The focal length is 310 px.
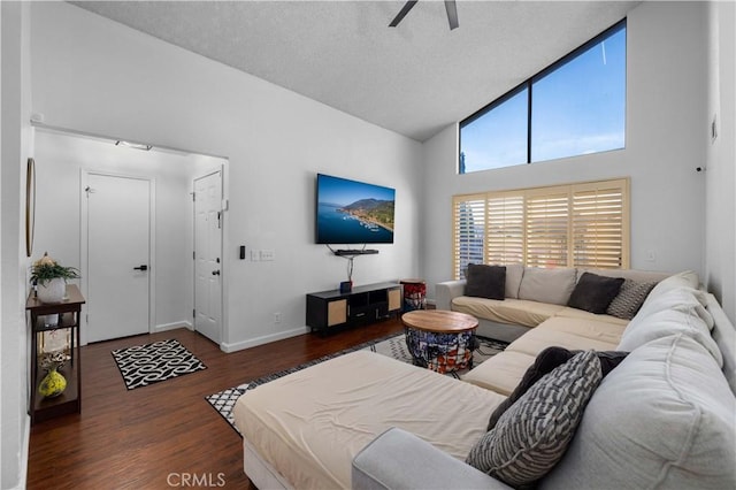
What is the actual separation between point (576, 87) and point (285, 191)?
4112mm

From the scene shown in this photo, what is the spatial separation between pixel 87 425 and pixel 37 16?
2.97m

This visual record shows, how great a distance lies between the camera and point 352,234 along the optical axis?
4637mm

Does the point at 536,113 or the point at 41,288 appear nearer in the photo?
the point at 41,288

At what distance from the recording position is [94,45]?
2562 mm

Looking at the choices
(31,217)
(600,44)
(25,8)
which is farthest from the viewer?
(600,44)

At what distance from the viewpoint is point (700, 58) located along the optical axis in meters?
3.28

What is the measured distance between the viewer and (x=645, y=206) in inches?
145

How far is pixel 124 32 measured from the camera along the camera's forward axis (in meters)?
2.71

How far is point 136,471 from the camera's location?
5.58 ft

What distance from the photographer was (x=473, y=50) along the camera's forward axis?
12.2ft

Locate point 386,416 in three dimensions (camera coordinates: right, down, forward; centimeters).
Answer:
(8, 74, 133)

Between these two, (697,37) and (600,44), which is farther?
(600,44)

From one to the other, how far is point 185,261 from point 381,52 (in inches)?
150

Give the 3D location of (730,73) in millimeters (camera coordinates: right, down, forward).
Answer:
(2142, -1015, 1834)

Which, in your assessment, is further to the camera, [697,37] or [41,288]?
[697,37]

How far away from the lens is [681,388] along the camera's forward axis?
26.3 inches

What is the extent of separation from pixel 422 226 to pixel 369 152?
1.84 m

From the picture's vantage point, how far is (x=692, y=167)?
3.37 metres

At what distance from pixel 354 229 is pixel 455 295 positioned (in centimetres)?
172

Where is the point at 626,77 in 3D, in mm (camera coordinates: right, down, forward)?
(3142, -2036, 3779)

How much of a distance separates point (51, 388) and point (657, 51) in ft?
21.6

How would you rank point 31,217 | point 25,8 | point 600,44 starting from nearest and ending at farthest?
point 25,8 → point 31,217 → point 600,44
